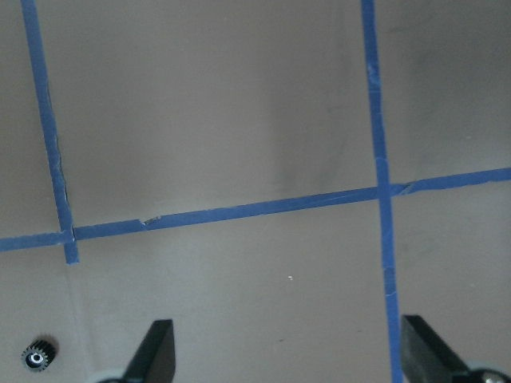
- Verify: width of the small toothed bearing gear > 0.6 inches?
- yes
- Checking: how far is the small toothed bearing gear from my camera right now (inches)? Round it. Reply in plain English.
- Estimated at 13 inches.
